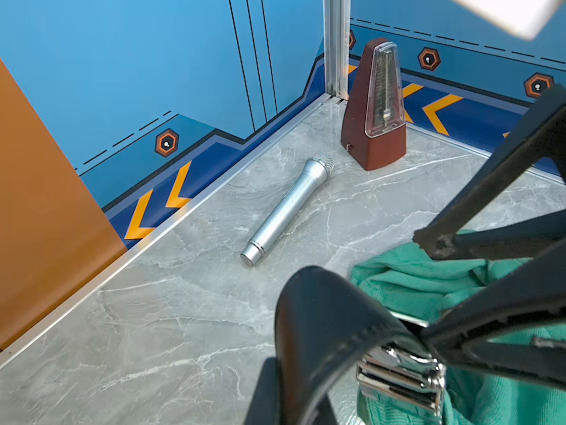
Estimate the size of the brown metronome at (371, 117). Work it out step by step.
Real size ≈ 20.6 cm
Opposite edges: (366, 44), (376, 169)
Size in the image = √((376 − 366)² + (169 − 44)²) = 125 px
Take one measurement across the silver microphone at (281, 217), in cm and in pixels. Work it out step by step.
Real size ≈ 23.4 cm
Opposite edges: (247, 265), (328, 154)
Size in the image = √((328 − 247)² + (265 − 154)²) = 137 px
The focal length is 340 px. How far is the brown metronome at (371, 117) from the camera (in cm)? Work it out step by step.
Distance = focal length × real size ÷ size in the image = 340 × 20.6 ÷ 125 = 56.0 cm
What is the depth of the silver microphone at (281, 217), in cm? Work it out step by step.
Distance = focal length × real size ÷ size in the image = 340 × 23.4 ÷ 137 = 58.1 cm
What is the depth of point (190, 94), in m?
0.56
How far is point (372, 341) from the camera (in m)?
0.08
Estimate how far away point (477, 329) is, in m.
0.11
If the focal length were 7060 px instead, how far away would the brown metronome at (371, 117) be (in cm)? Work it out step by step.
Distance = focal length × real size ÷ size in the image = 7060 × 20.6 ÷ 125 = 1163.5 cm
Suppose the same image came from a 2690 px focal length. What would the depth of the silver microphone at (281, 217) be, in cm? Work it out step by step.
Distance = focal length × real size ÷ size in the image = 2690 × 23.4 ÷ 137 = 459.5 cm
